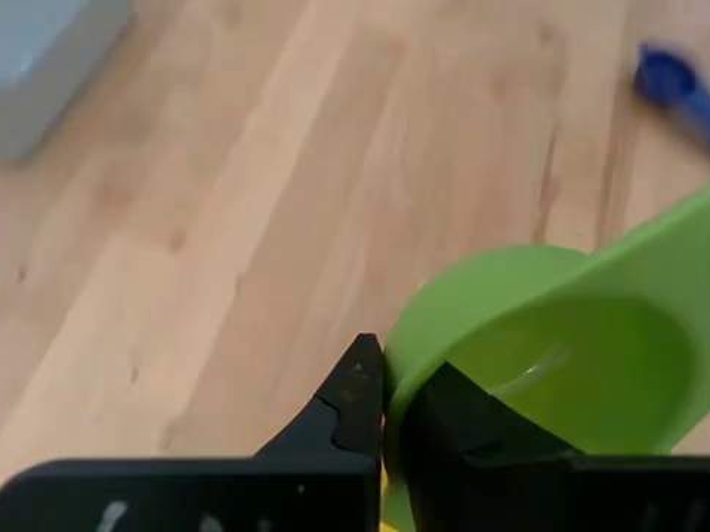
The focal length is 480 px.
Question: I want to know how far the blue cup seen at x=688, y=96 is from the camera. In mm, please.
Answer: 409 millimetres

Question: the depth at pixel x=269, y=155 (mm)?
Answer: 354 millimetres

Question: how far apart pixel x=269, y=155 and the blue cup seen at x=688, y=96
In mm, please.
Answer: 354 millimetres

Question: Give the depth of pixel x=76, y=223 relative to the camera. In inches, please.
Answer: 12.4 inches

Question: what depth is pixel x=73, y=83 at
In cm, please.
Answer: 33.8 centimetres

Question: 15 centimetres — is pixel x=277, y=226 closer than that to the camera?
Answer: no

